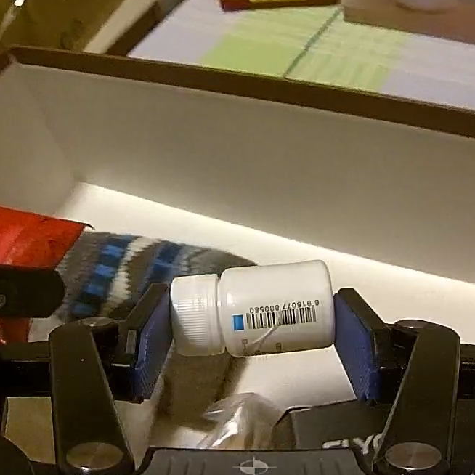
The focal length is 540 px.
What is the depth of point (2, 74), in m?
0.280
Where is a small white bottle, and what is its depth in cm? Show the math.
Location: (276, 307)
Endpoints: (248, 267), (256, 353)
Size in pixels = sqrt((256 - 248)**2 + (353 - 267)**2) = 86 px
Real size ~ 2.3 cm
Distance from the camera = focal length * real size / size in pixels = 540 * 2.3 / 86 = 14.4 cm
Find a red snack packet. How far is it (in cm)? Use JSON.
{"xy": [18, 238], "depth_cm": 19.2}
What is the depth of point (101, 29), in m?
1.104
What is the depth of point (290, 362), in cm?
25.3
